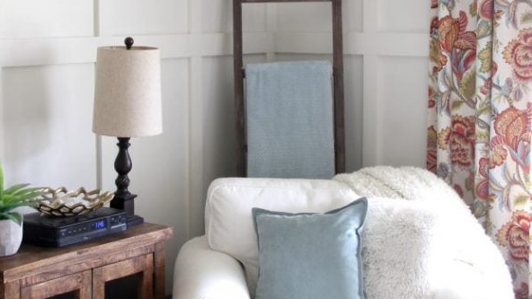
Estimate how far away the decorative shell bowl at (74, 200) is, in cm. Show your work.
Endpoints: (35, 202), (110, 202)
Actual size ≈ 24.2 cm
Size in the image = 110 − 35 = 75 px
Focal length ≈ 950 px
Distance = focal length × actual size / size in the image = 950 × 24.2 / 75 = 306.5 cm
